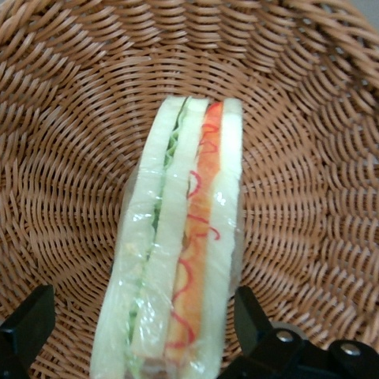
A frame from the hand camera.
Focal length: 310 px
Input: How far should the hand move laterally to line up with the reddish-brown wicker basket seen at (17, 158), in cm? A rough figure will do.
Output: left: 10 cm
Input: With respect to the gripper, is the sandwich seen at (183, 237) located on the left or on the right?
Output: right
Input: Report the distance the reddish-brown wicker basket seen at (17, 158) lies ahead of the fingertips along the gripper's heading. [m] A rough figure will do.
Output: approx. 0.07 m
